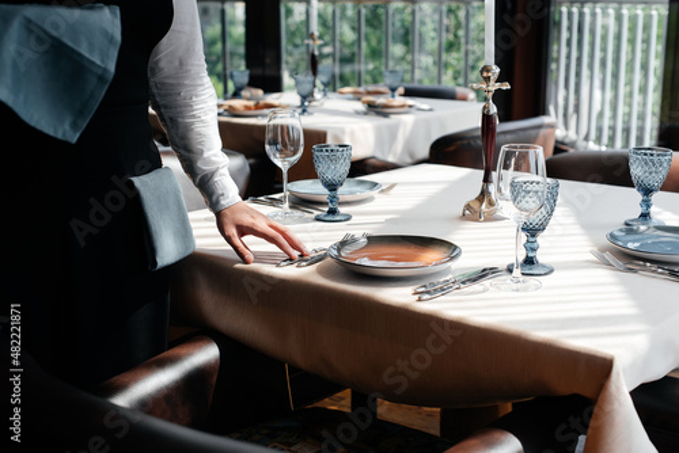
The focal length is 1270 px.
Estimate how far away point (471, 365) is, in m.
1.826
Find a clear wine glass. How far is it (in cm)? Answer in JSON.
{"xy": [519, 201], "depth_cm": 193.1}
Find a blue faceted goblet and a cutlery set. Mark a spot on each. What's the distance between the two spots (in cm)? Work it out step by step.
Blue faceted goblet: pixel (535, 232), depth ≈ 201.3 cm
Cutlery set: pixel (455, 282), depth ≈ 194.6 cm
Gap in the image plane ≈ 15.4 cm
Depth gap = 201.3 − 194.6 = 6.7 cm
Total distance = √(gap in the image plane² + depth gap²) = √(15.4² + 6.7²) = 16.8 cm
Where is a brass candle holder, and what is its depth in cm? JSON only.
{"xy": [488, 144], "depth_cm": 238.2}
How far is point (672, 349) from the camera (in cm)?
181.5
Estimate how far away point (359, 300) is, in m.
1.915
